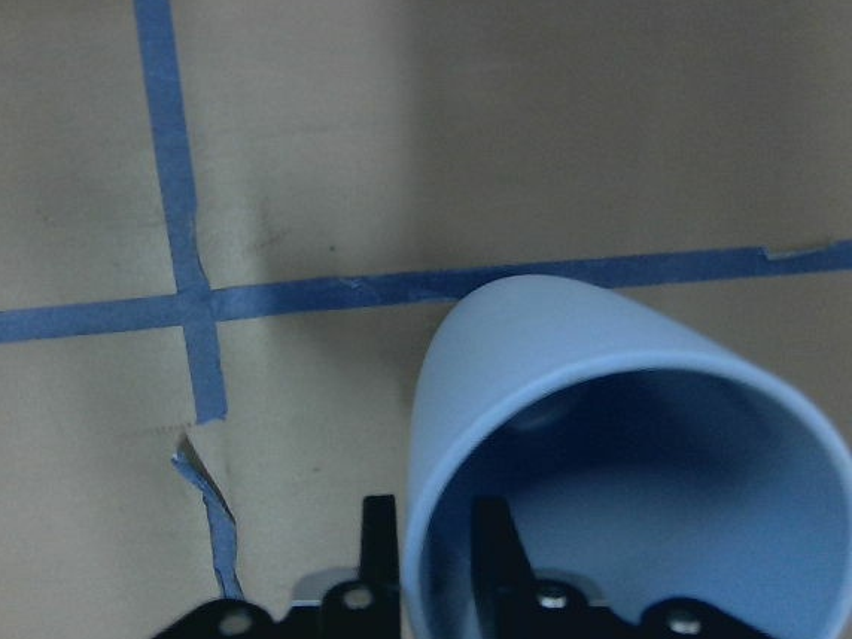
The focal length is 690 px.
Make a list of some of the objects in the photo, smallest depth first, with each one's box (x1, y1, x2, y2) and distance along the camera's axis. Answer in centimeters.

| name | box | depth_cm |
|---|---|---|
| blue tape | [212, 240, 852, 322] | 21.0 |
| blue tape | [171, 453, 244, 599] | 22.7 |

